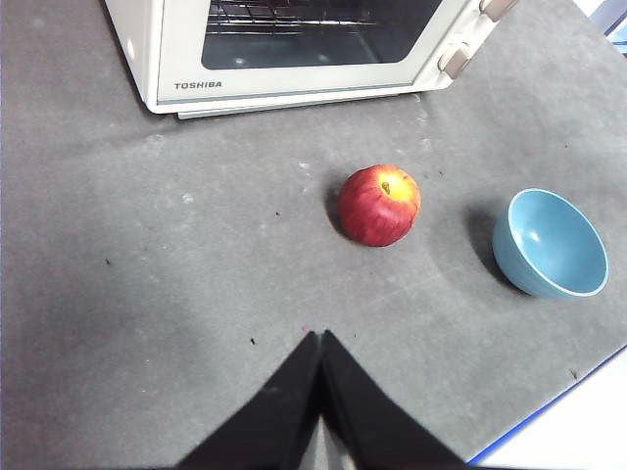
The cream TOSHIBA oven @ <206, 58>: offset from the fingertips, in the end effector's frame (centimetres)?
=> left by 9.3 centimetres, up by 7.9 centimetres, forward by 28.1 centimetres
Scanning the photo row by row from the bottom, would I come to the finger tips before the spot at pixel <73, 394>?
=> no
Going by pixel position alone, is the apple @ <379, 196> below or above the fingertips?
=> above
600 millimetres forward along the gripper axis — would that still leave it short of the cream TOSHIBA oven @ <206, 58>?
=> no
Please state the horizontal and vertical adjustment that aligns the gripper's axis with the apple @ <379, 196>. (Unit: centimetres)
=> right by 5.0 centimetres, down by 3.2 centimetres
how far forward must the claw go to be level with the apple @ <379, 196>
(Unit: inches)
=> 10.6 inches
